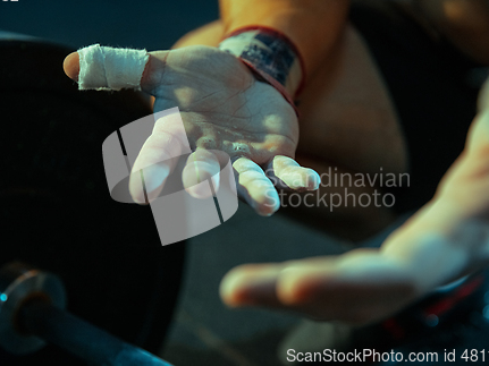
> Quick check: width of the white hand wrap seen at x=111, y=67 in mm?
24
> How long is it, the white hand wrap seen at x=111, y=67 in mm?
38
